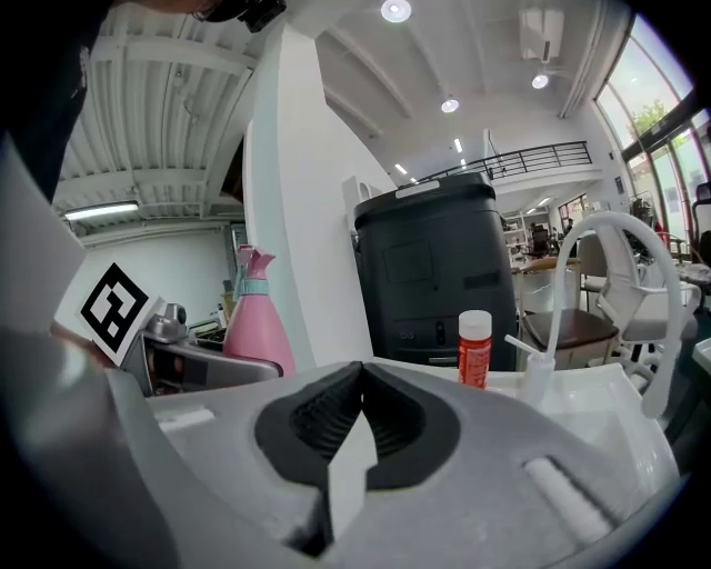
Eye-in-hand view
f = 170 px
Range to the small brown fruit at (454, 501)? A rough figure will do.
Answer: Not in the image.
please estimate depth for the spot at (310, 376)
A rough figure will do.
Answer: 6 centimeters.
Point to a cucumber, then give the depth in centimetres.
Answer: Cucumber not visible.
